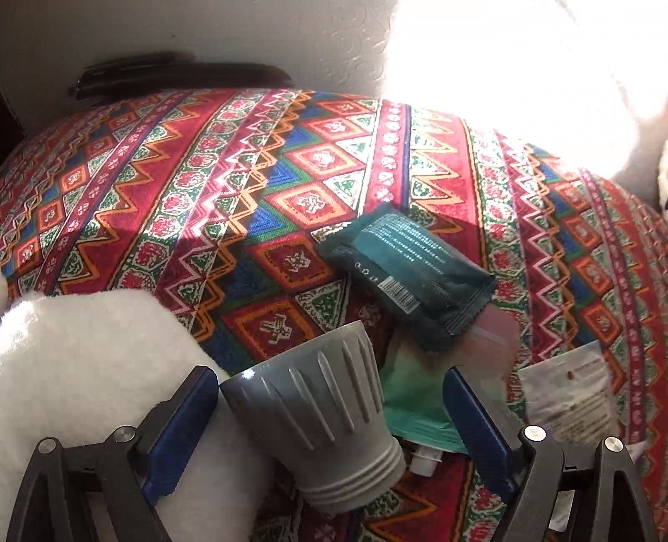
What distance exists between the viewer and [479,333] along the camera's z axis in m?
0.142

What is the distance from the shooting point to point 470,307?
0.134 meters

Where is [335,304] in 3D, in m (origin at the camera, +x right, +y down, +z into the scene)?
(0.002, 0.015, 0.153)

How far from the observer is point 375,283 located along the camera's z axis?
144 millimetres

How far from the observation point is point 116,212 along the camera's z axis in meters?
0.179

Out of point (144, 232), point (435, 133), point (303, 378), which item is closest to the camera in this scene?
point (303, 378)

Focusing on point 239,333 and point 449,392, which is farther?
point 239,333

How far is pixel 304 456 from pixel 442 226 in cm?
16.8

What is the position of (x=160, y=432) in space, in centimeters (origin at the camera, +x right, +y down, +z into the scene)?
(-5.2, 4.7, 6.0)

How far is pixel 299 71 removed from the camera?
264mm

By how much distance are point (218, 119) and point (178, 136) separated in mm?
48

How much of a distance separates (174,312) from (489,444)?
0.557 feet

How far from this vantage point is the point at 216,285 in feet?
0.509

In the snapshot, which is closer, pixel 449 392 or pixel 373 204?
pixel 449 392

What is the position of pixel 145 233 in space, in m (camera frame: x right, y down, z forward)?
(-0.142, -0.033, 0.170)

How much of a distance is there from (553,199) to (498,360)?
0.210 meters

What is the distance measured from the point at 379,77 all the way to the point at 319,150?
150 mm

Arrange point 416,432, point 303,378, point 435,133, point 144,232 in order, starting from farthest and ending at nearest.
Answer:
point 435,133 → point 144,232 → point 416,432 → point 303,378

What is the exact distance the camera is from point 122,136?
237mm

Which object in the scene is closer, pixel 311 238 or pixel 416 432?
pixel 416 432

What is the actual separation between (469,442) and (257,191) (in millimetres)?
198

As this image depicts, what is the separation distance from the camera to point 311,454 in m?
0.081

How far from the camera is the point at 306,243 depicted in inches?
6.73
